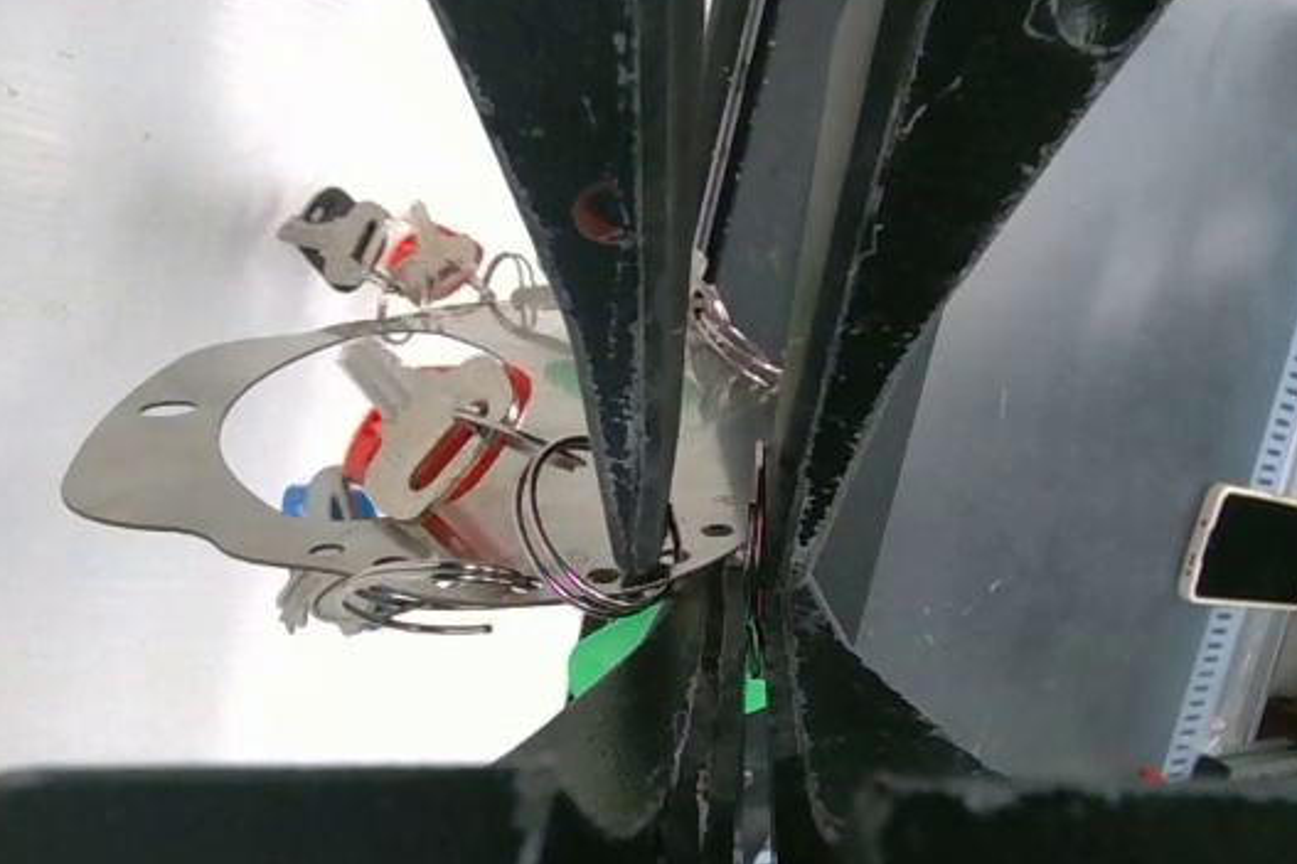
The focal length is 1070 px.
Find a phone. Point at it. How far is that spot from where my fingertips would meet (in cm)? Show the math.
Where the fingertips would meet: pixel (757, 580), depth: about 14.9 cm
Phone: pixel (1258, 545), depth: about 72.5 cm
Ahead = object depth - fingertip depth = 72.5 - 14.9 = 57.6 cm
Right of the fingertips: about 33.5 cm
Down from the fingertips: about 4.8 cm
Straight-line distance = sqrt(ahead^2 + right^2 + down^2) = sqrt(57.6^2 + 33.5^2 + 4.8^2) = 66.8 cm
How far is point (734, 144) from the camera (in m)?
0.42
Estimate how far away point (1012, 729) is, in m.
0.63
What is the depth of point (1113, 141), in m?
0.55
